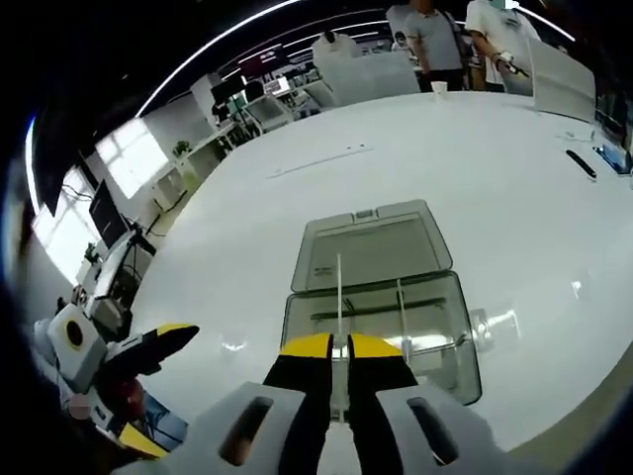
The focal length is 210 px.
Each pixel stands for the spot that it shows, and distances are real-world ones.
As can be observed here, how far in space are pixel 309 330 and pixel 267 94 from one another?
7.061ft

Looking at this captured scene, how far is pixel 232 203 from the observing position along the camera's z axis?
0.518m

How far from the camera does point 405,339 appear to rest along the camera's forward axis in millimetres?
180

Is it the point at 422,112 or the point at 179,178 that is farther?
the point at 179,178

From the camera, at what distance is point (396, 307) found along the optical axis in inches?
8.03

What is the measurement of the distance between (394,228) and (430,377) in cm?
17.7

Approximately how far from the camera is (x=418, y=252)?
0.215m

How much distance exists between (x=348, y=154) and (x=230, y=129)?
3.985 meters

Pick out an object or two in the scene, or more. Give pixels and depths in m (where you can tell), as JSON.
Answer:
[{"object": "open clear box", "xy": [381, 327]}, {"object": "divider", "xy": [339, 297]}, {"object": "white table", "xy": [247, 218], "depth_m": 0.429}]

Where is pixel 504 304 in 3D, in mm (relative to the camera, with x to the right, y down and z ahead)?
(181, 66, 157)

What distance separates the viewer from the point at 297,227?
1.144 feet

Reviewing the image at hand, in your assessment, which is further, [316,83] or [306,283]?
[316,83]

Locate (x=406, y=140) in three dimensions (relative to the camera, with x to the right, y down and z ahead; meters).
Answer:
(0.179, -0.246, 0.443)

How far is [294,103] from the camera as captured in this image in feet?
7.027

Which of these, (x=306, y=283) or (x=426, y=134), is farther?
(x=426, y=134)

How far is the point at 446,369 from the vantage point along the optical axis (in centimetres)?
14.4

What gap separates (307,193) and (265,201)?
10.9 centimetres

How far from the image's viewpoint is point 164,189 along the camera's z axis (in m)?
3.328
